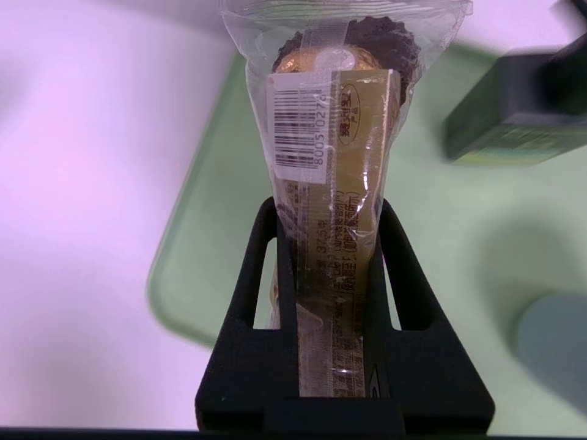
Distance from camera: which is greater, the snack bar seen at (332, 184) or pixel (177, 368)?
pixel (177, 368)
Where along the depth axis is pixel (80, 401), counting from the camera?
12.0 inches
Estimate the camera's range to pixel (306, 275).
3.7 inches
Pixel (190, 208) is further than pixel (362, 315) by how much?
8.3 inches
In this picture, how far from the camera is pixel (559, 167)?
11.0 inches
need distance pixel (452, 250) to the snack bar seen at (332, 184)
8.8 inches
Tell me the distance between the camera and pixel (452, 250).
11.1 inches
